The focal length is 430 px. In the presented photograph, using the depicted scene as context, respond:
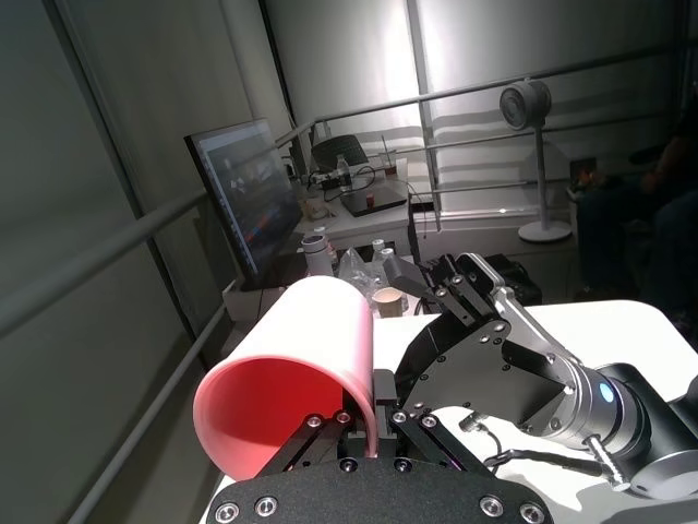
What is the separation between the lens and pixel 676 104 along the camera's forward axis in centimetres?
284.0

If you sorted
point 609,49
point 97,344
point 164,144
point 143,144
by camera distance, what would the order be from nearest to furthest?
point 97,344, point 143,144, point 164,144, point 609,49

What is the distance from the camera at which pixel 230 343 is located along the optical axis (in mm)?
1191

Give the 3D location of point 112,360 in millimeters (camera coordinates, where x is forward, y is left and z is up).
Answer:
(1073, 588, -251)

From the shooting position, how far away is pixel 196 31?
1.886 meters

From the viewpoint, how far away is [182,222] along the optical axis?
4.938 ft

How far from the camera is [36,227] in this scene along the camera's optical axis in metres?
0.920

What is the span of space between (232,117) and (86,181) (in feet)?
3.913

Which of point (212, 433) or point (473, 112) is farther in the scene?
point (473, 112)

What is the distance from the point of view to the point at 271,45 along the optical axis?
313.1cm

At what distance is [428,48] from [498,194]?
123.3 centimetres

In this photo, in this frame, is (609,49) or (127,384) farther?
(609,49)

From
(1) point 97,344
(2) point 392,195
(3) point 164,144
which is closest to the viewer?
(1) point 97,344

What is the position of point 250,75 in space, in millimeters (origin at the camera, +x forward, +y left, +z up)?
(2550, 571, 1111)

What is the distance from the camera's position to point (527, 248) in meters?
2.916

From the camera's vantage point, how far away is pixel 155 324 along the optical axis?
1263 millimetres

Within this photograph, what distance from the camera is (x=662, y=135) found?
2.937 m

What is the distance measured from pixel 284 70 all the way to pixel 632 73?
2.472 metres

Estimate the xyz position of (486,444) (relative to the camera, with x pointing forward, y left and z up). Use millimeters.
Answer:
(495, -165, -214)

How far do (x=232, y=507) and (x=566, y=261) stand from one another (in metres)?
2.872

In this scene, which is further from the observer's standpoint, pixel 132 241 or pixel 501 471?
pixel 132 241

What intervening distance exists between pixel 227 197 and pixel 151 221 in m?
0.185

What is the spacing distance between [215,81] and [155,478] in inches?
66.00
